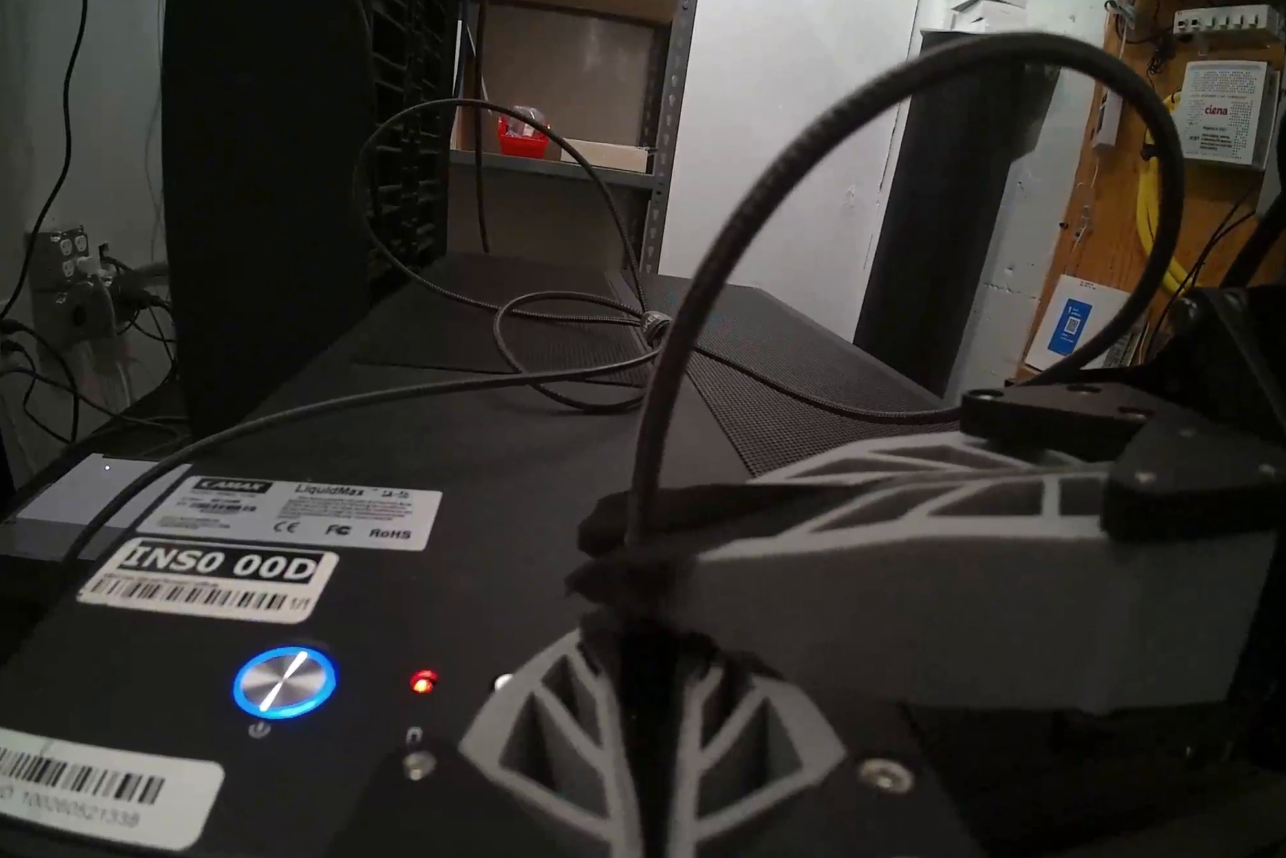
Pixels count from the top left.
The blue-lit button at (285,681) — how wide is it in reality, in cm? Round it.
2 cm

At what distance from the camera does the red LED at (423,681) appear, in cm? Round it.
11 cm

